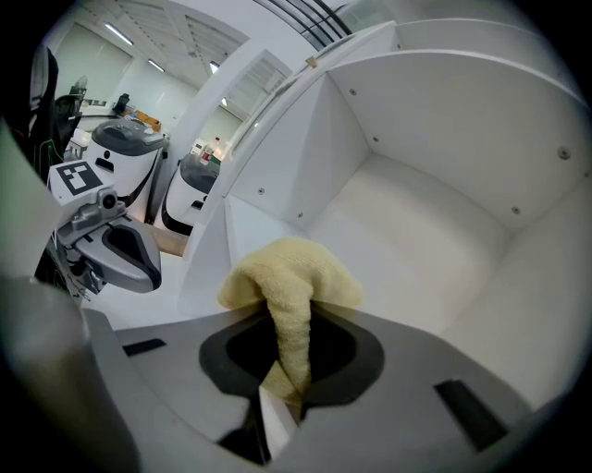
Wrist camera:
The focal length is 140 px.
[request] The spot at pixel (309,160) or the spot at pixel (306,325), which one's closer?
[reply] the spot at pixel (306,325)
[request] Camera distance of the yellow cloth near (290,272)?
[reply] 81 mm
[request] Estimate the distance that separates the yellow cloth near (290,272) and the spot at pixel (309,160).
[reply] 270 mm
[request] How far are the spot at pixel (362,134) and the spot at pixel (413,168) from each other?
[reply] 146 mm
